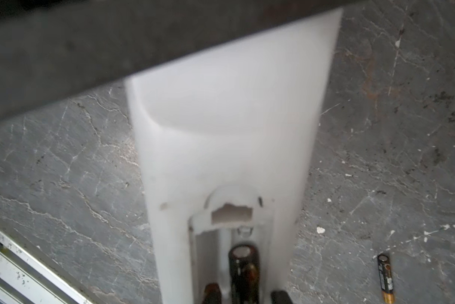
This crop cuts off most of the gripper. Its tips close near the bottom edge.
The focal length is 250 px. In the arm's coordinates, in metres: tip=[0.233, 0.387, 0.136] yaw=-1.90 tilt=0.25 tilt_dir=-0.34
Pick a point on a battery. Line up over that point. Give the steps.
Battery: at (384, 262)
Going straight down, the gripper lands at: (245, 301)
Offset right in the picture ≈ 0.124 m
Offset up in the picture ≈ -0.064 m (measured parallel to the ground, though from here the point appears above the landing spot)
Picture right, in the arm's axes = (cos(yaw), sin(yaw)) = (cos(-1.90), sin(-1.90)) = (-0.323, -0.946)
Picture up, in the arm's axes = (-sin(yaw), cos(yaw)) = (0.946, -0.323)
Move = offset right * picture right + offset up * picture up = 0.124 * (-0.323, -0.946) + (-0.064) * (0.946, -0.323) = (-0.101, -0.097) m
Goal = tip + move = (0.233, 0.387) + (-0.101, -0.097) = (0.132, 0.290) m
Length of the move = sqrt((-0.101)^2 + (-0.097)^2) = 0.140 m
Lined up before the move (within 0.02 m)? 0.140 >= 0.02, so no
